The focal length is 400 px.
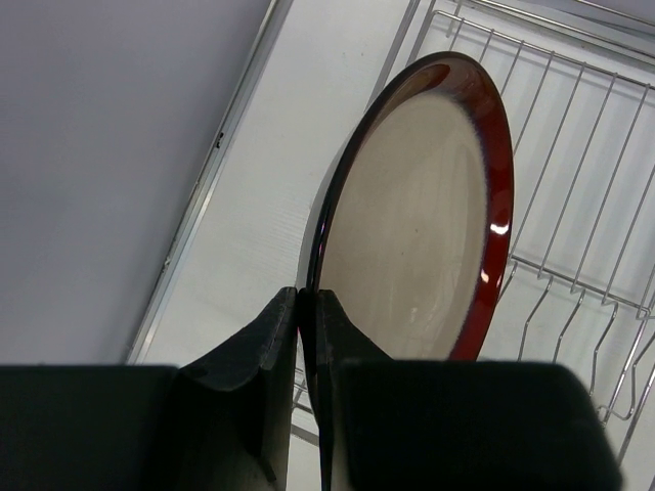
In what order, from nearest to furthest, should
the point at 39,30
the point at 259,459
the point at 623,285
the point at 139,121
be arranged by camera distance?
the point at 259,459, the point at 39,30, the point at 139,121, the point at 623,285

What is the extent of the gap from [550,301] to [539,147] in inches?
5.85

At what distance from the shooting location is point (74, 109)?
24.0 cm

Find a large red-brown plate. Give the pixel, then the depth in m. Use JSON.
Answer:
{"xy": [420, 215], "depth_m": 0.207}

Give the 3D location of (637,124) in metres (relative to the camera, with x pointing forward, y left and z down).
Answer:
(0.380, -0.302, -0.123)

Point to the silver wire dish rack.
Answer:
(583,153)

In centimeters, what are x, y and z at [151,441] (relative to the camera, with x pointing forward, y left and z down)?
(3.5, 1.5, 1.7)

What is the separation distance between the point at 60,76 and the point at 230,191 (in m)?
0.196

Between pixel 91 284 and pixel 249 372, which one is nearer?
pixel 249 372

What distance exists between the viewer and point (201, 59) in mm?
349

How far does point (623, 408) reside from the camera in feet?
1.211

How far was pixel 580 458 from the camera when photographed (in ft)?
0.096

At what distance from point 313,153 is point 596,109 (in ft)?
0.911

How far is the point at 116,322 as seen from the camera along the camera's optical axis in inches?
15.12

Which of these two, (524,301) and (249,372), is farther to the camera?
(524,301)

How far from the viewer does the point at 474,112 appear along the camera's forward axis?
216 millimetres

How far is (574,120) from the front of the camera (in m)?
0.384

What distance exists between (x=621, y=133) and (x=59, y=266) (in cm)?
50.0

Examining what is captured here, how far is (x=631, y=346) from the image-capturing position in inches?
14.63
